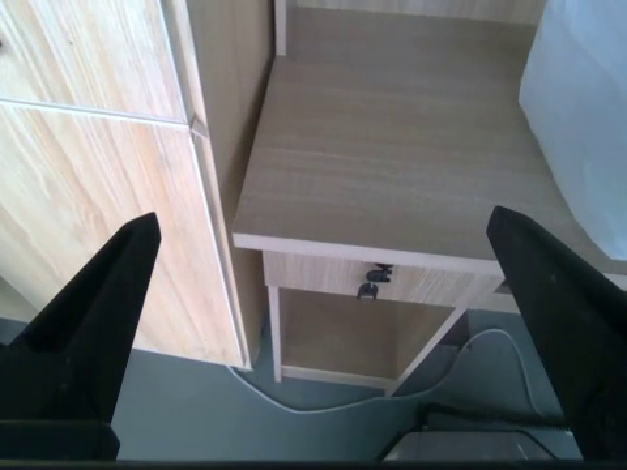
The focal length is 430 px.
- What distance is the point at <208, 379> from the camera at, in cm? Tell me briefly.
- The point at <208, 379> is at a depth of 103.2 centimetres.
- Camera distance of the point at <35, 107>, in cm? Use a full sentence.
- The camera is separated from the point at <35, 107> by 38.8 centimetres.
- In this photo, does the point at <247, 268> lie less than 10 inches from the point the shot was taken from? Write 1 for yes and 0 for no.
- 0
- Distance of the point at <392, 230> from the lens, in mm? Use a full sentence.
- The estimated depth of the point at <392, 230> from the camera is 466 millimetres.
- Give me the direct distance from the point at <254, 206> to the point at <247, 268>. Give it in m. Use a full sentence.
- In the real scene, the point at <254, 206> and the point at <247, 268> are separated by 0.273 metres, point to point.
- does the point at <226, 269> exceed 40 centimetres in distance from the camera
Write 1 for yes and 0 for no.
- 1
